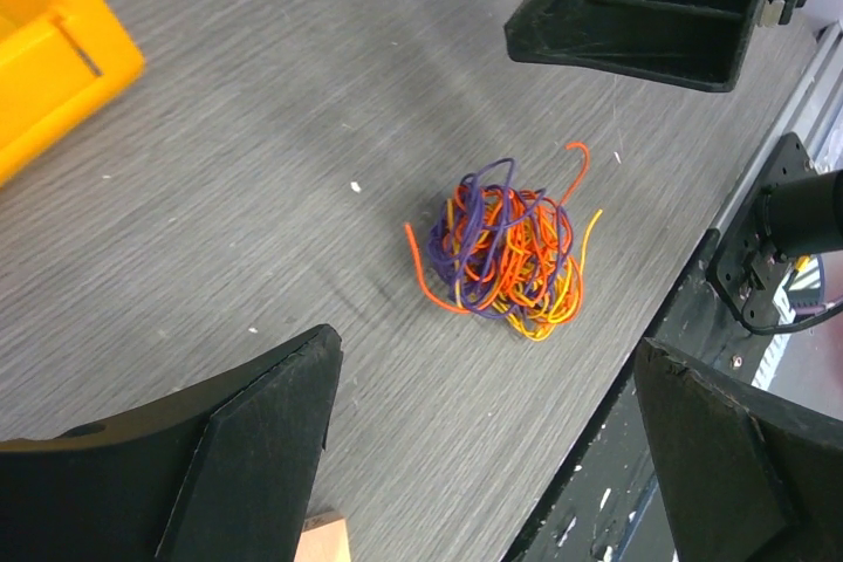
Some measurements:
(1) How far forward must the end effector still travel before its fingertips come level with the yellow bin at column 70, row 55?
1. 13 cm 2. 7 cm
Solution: 2
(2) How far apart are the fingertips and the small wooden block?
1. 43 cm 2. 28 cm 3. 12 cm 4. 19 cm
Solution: 3
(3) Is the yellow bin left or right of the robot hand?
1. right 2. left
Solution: 2
